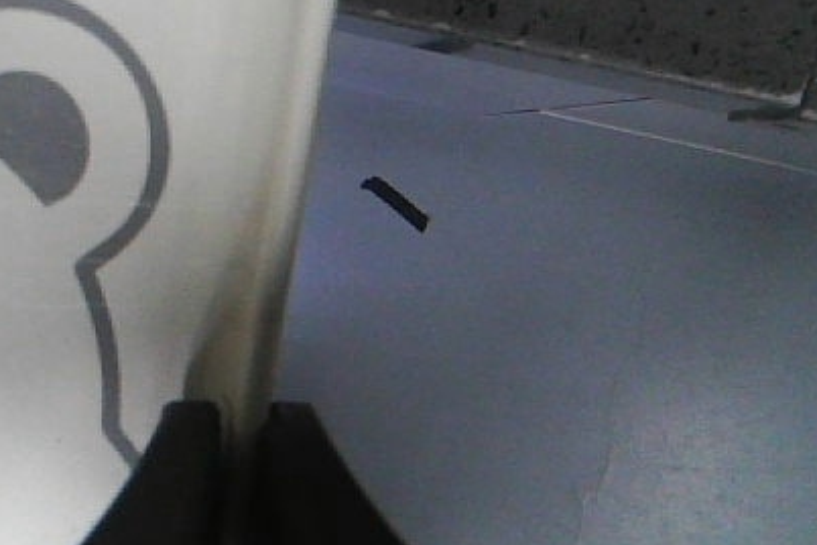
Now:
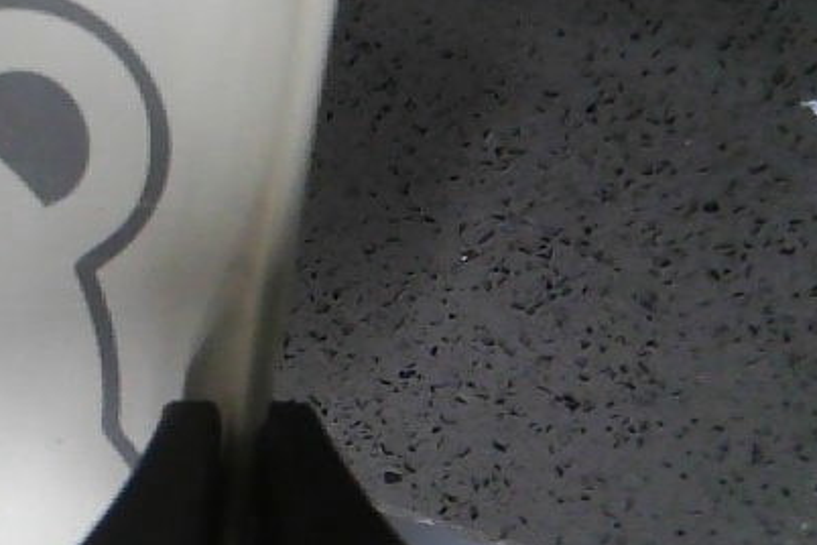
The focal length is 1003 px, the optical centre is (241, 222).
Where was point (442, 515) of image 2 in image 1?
[457, 18]
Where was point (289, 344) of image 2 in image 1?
out of view
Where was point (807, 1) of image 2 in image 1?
out of view
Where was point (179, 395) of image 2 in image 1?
moved
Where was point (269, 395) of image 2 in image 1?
on the gripper
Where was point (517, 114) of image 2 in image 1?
out of view
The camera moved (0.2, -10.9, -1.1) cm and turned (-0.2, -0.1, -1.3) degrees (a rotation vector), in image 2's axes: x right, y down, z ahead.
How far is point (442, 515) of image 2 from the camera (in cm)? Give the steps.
In image 1: (457, 18)
Lens distortion: small
With the camera's turn undone = (457, 18) rotated by (0.2, 0.1, 1.3) degrees = (464, 19)
Parallax in y = 19 − 515 = -496 px
Pixels from centre = 19 − 222 = -203 px
Depth = (focal length × move down − pixels from centre × move ahead) / parallax = (1003 × (-10.9) − (-203) × (-1.1)) / (-496) = (-10932.7 − 223.3) / (-496) = -11156 / (-496) = 22.5 cm
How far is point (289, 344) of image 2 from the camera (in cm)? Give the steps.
In image 1: out of view, so can't triangulate
Depth by eye ≈ 22.5 cm
